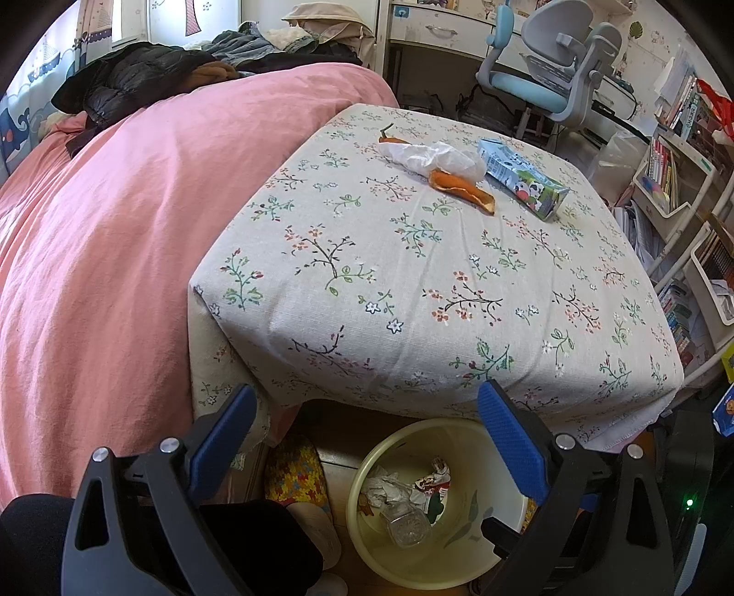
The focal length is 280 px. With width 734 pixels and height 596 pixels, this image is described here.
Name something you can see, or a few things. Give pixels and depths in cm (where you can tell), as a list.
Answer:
- floral tablecloth (412,274): 19.4 cm
- cream waste bin (367,541)
- pink cover (115,228)
- crumpled white plastic bag (436,155): 25.0 cm
- blue-grey desk chair (559,54)
- orange peel (463,188): 25.9 cm

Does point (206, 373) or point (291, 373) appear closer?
point (206, 373)

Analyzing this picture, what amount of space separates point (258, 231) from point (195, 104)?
0.370 m

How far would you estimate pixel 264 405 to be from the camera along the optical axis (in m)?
0.275

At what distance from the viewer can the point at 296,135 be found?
31.7cm

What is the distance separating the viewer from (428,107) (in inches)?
46.02

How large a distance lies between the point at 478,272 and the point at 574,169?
1.535ft

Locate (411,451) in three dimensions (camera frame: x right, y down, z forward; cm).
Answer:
(7.2, 23.2, 41.2)

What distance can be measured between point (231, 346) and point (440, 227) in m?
0.203

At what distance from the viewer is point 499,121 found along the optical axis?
3.981 ft

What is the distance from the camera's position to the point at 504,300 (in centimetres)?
18.9

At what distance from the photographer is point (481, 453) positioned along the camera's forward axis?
32.4 cm

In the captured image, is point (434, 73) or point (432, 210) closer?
point (432, 210)

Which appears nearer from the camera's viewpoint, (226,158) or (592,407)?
(592,407)

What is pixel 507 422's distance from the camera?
8.1 centimetres

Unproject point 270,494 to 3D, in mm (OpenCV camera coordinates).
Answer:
(-159, 308, 373)

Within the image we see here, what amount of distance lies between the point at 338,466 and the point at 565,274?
19.15 inches

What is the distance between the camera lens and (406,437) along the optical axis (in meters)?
0.295
